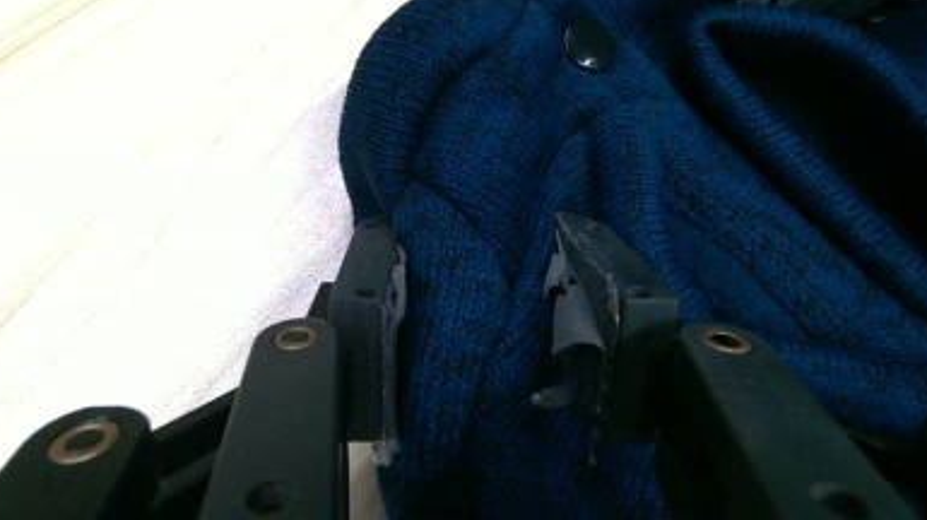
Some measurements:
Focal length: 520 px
> How long would a straight line from the dark snap button at (583, 44) to the blue knit at (697, 184) be (mm)?
34 millimetres
> The dark snap button: how wide (mm)?
12 millimetres
> What distance is the blue knit from the camera at (mm)?
94 millimetres
> How far back from the lens is the dark snap button (mm)?
102 millimetres
